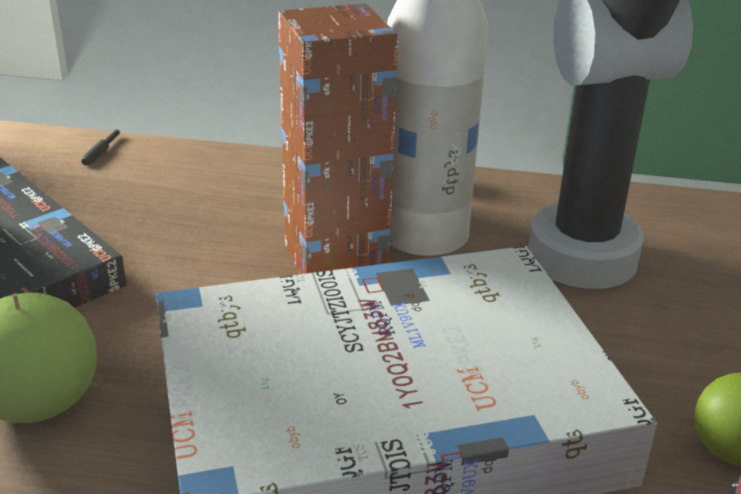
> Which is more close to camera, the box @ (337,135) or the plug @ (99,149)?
The box.
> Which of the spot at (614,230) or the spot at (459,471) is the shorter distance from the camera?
The spot at (459,471).
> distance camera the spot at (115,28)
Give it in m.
3.390 meters.
